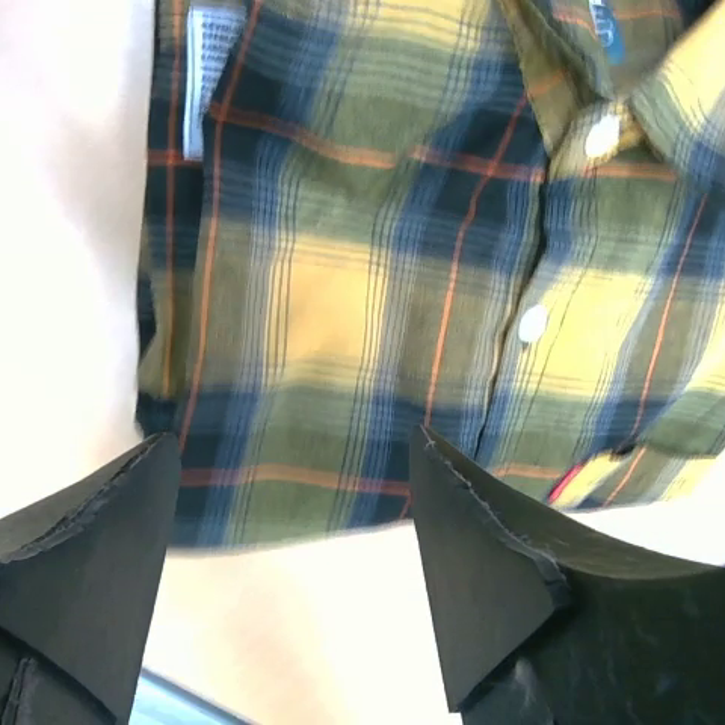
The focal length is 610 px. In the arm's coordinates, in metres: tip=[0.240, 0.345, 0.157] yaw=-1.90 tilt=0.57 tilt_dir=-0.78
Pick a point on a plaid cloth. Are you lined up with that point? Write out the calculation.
Plaid cloth: pixel (413, 189)
Going straight down, the gripper lands at: (235, 340)
Error right in the image ≈ 0.070 m
Error up in the image ≈ 0.050 m
Image right, in the arm's axes = (cos(yaw), sin(yaw)) = (cos(-1.90), sin(-1.90)) = (-0.323, -0.946)
Image up, in the arm's axes = (-sin(yaw), cos(yaw)) = (0.946, -0.323)
Move = error right × image right + error up × image up = 0.070 × (-0.323, -0.946) + 0.050 × (0.946, -0.323) = (0.025, -0.082) m
Goal = tip + move = (0.240, 0.345) + (0.025, -0.082) = (0.265, 0.263) m
Length of the move = √(0.025² + (-0.082)²) = 0.086 m
Lined up (within 0.02 m)? 0.086 ≥ 0.02, so no
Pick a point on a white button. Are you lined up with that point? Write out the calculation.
White button: pixel (533, 320)
Going straight down, the gripper lands at: (235, 340)
Error right in the image ≈ 0.121 m
Error up in the image ≈ -0.003 m
Image right, in the arm's axes = (cos(yaw), sin(yaw)) = (cos(-1.90), sin(-1.90)) = (-0.323, -0.946)
Image up, in the arm's axes = (-sin(yaw), cos(yaw)) = (0.946, -0.323)
Move = error right × image right + error up × image up = 0.121 × (-0.323, -0.946) + (-0.003) × (0.946, -0.323) = (-0.042, -0.113) m
Goal = tip + move = (0.240, 0.345) + (-0.042, -0.113) = (0.198, 0.232) m
Length of the move = √((-0.042)² + (-0.113)²) = 0.121 m
Lined up (within 0.02 m)? 0.121 ≥ 0.02, so no
